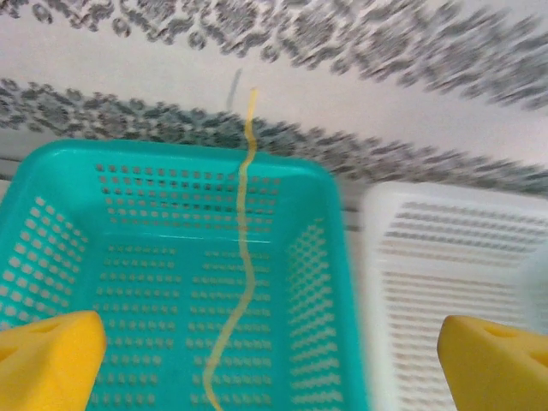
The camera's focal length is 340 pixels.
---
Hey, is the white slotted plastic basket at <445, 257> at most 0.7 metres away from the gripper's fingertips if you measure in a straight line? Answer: Yep.
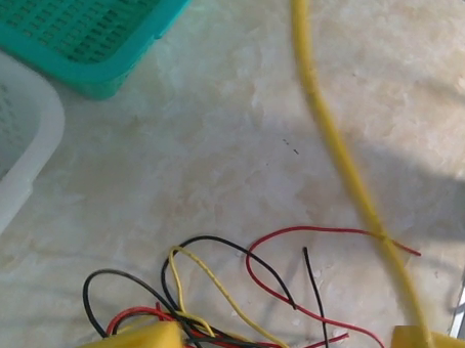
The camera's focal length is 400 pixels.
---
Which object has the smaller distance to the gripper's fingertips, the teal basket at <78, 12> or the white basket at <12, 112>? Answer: The white basket.
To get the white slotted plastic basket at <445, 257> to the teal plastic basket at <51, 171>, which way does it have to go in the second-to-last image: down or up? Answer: Up.
